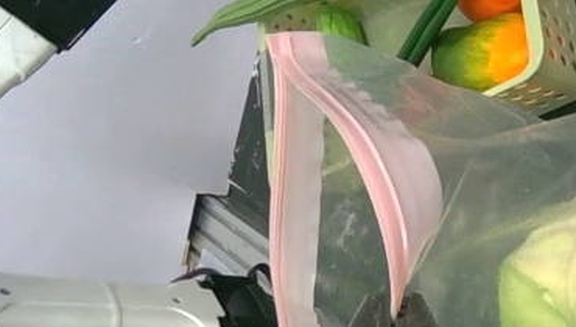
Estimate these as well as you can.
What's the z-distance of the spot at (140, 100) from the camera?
Its depth is about 82.1cm.
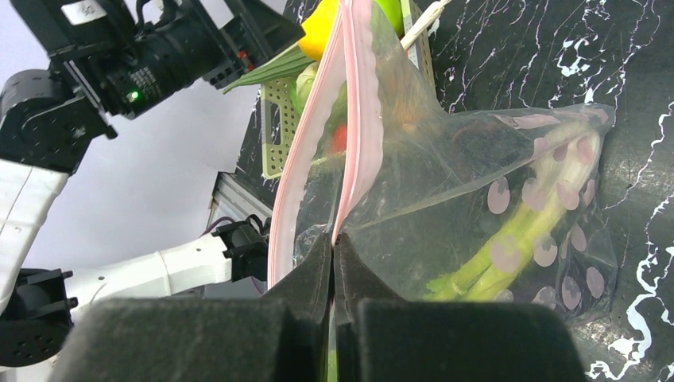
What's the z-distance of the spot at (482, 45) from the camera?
Its depth is about 43.2cm.
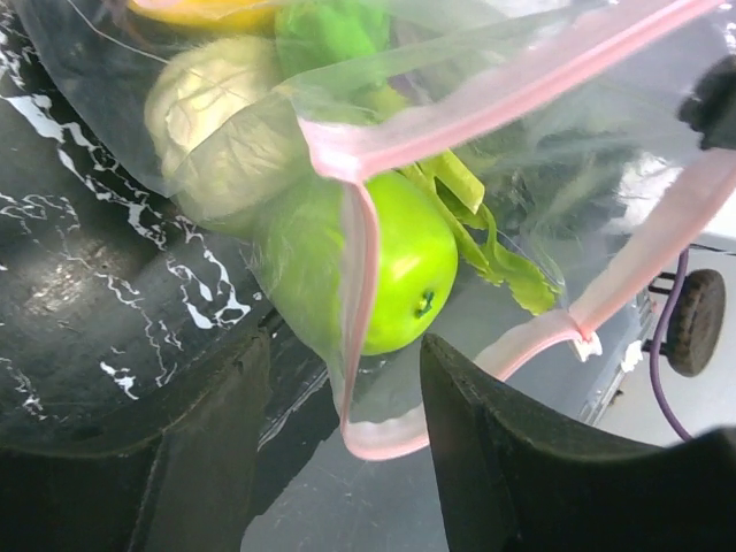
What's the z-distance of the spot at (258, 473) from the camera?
Its depth is about 40.1cm.
